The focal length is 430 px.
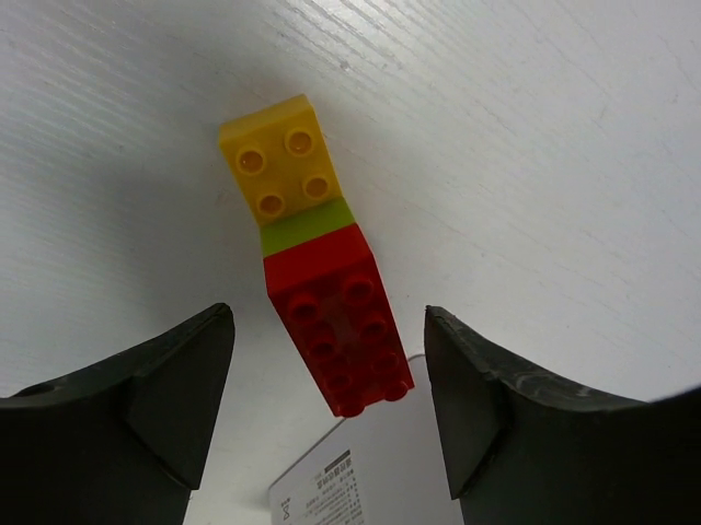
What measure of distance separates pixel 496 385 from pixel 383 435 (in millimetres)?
154

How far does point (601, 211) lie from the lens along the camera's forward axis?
204mm

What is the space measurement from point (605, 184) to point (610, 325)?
102mm

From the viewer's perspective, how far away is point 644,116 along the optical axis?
0.588ft

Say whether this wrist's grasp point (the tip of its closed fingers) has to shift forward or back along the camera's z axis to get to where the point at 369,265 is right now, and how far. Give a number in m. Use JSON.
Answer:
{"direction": "back", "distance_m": 0.029}

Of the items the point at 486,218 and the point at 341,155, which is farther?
the point at 486,218

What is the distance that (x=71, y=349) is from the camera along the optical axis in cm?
18.4

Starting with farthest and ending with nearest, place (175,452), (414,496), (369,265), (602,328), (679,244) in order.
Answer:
(602,328) > (679,244) > (414,496) > (369,265) > (175,452)

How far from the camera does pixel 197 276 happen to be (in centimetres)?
17.7

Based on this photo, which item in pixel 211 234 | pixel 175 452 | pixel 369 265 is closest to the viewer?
pixel 175 452

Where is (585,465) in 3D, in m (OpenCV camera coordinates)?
(0.031, 0.025, 0.054)

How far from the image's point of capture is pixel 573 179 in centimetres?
19.0

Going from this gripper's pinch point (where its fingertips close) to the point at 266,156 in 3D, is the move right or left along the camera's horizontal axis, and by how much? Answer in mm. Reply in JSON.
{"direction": "left", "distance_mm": 18}

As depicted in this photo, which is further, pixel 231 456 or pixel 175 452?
pixel 231 456

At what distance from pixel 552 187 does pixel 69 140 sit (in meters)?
0.190

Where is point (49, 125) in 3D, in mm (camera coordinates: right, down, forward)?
(-93, -45, 135)

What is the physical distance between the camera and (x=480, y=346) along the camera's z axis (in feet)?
0.340

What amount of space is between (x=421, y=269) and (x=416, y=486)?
0.097 meters

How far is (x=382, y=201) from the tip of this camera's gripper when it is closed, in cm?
5.5

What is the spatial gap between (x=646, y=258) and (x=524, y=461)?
0.213 meters

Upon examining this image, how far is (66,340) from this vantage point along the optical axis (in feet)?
0.593

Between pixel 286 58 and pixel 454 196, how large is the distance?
0.285 ft

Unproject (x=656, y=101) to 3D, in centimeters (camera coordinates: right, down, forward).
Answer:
(13.0, -6.9, 17.6)

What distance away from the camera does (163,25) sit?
5.00 inches

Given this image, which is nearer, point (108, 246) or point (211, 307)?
point (211, 307)

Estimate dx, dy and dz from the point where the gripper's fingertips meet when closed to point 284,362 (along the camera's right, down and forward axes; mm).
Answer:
(-24, 31, 65)

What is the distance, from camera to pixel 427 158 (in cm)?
16.9
